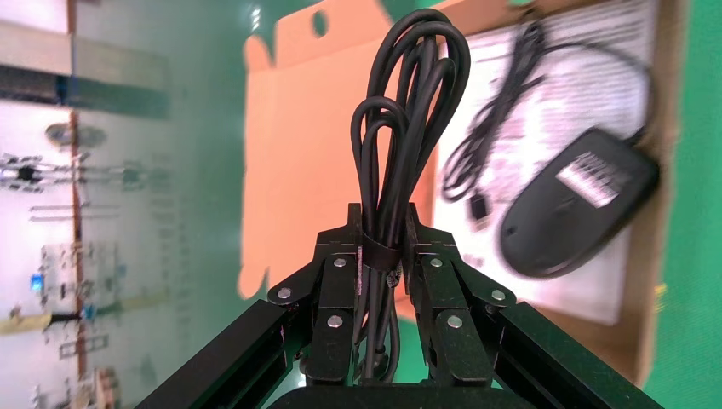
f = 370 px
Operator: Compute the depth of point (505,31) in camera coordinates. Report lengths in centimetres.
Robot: 28.1 cm
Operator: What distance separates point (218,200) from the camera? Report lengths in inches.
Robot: 24.8 in
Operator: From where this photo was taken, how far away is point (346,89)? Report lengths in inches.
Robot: 15.3 in
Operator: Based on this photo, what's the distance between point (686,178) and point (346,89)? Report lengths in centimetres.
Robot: 29.0 cm
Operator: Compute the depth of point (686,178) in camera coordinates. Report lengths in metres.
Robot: 0.210 m
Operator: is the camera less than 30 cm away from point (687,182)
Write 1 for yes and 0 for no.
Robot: 1
